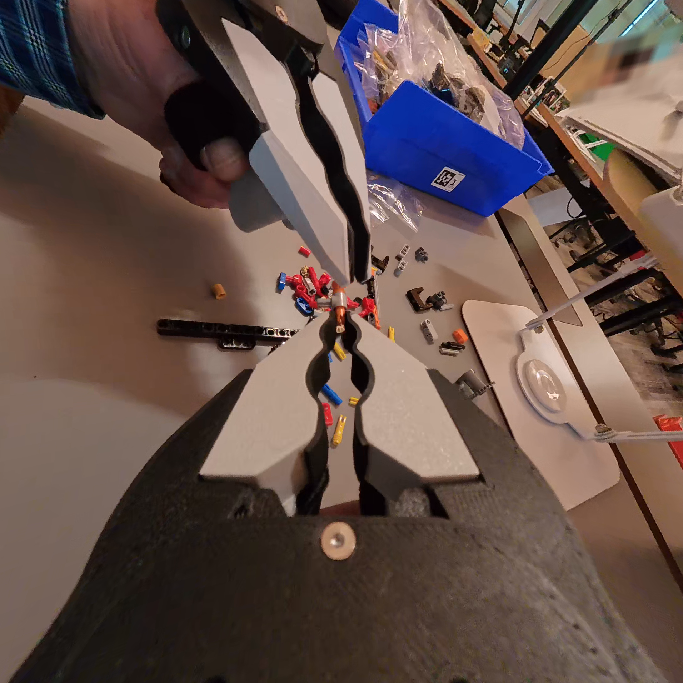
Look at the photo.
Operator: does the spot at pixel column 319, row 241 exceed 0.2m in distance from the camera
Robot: nope
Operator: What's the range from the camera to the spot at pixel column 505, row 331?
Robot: 35.2cm
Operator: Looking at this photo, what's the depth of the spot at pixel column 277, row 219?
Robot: 13.3cm
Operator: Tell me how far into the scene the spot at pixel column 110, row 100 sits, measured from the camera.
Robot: 15.3cm
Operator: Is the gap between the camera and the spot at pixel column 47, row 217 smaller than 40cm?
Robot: yep
